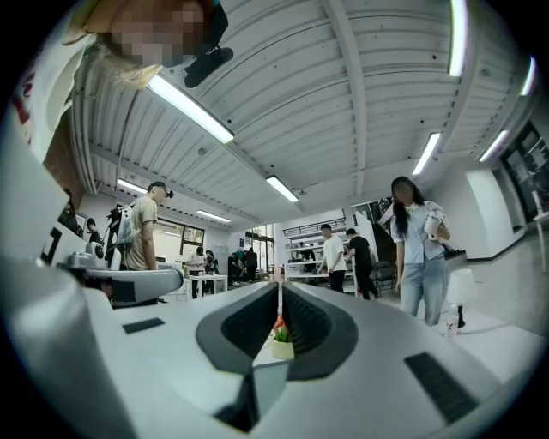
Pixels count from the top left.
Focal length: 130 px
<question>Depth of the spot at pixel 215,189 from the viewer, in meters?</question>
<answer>About 3.168m.</answer>
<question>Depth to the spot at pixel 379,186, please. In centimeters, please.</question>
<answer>About 327.3cm.</answer>
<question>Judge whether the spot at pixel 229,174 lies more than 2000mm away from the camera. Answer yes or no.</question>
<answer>Yes.</answer>
